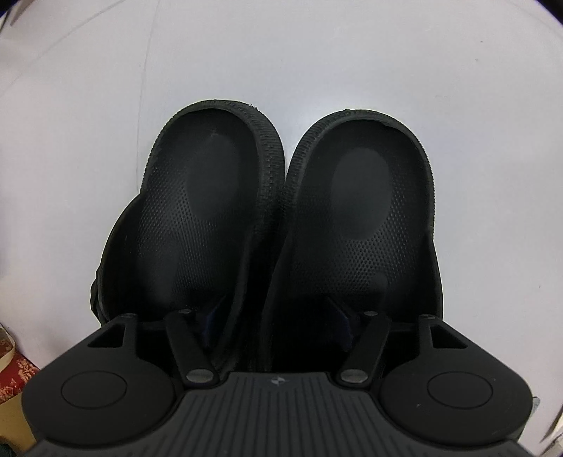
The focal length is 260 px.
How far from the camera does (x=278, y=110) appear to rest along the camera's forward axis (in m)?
0.182

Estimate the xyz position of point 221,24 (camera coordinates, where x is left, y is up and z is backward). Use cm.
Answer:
(5.2, 19.0, -17.1)

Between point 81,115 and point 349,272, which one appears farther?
point 81,115

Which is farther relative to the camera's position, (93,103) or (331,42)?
(93,103)

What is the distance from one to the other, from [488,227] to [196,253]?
0.239m

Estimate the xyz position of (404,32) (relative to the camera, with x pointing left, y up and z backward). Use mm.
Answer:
(-108, 179, -156)

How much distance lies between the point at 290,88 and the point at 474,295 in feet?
0.791

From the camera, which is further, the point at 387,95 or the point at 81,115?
the point at 81,115

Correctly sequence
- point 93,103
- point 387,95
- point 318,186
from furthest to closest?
point 93,103, point 387,95, point 318,186

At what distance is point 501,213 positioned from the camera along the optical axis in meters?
0.173

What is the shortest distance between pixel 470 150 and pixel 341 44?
13.8 cm

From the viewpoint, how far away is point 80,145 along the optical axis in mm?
205

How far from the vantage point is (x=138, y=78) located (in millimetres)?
187

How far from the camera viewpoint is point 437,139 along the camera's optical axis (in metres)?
0.171

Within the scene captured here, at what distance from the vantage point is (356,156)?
150mm

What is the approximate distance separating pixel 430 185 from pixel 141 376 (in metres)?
0.167

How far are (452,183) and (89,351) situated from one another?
244 millimetres

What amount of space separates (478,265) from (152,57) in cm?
35.7

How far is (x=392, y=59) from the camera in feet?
0.536

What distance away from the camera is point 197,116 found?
5.95 inches

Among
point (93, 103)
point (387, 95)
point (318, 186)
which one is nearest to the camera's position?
point (318, 186)

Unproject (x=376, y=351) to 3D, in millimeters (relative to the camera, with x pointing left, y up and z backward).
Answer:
(-29, -34, -69)

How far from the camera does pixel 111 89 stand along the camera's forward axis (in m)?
0.191
